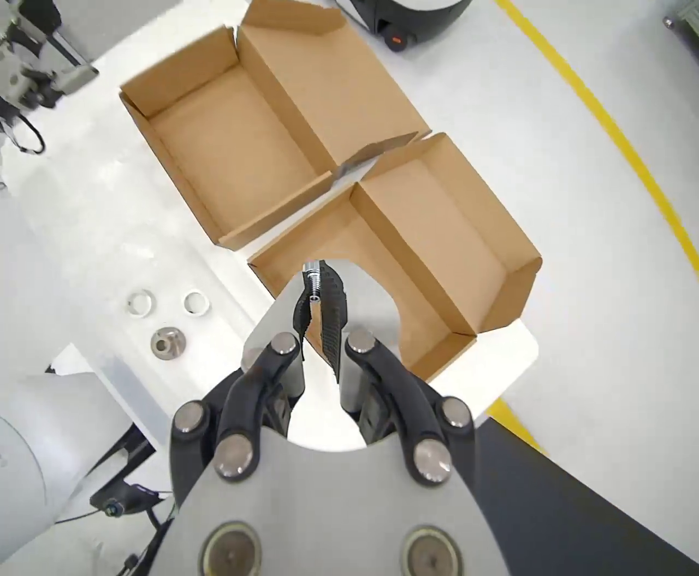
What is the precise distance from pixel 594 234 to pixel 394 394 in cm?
176.0

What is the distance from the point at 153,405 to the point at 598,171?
2.03 meters

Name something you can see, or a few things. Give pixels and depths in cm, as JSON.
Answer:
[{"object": "small threaded bolt", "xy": [311, 277], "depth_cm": 12.7}]

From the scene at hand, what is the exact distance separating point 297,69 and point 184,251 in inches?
15.06

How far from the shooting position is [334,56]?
1.742 ft

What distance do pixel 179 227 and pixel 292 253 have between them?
203 millimetres

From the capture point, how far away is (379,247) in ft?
1.56

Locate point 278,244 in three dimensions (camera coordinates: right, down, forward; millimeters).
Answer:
(-94, -50, 418)

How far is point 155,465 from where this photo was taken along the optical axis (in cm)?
75.0

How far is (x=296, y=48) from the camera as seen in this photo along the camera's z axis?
0.48 metres

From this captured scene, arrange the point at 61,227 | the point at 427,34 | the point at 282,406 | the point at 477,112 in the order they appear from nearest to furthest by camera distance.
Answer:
the point at 282,406
the point at 61,227
the point at 427,34
the point at 477,112

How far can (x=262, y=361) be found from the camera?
0.08 metres

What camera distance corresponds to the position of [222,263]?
46.0 centimetres

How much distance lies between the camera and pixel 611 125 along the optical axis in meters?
1.28

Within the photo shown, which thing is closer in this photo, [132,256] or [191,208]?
[191,208]

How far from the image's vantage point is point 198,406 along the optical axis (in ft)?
0.23

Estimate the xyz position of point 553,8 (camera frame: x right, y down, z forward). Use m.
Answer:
(1.284, -1.576, 1.329)

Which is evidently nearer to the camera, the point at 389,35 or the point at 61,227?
the point at 61,227
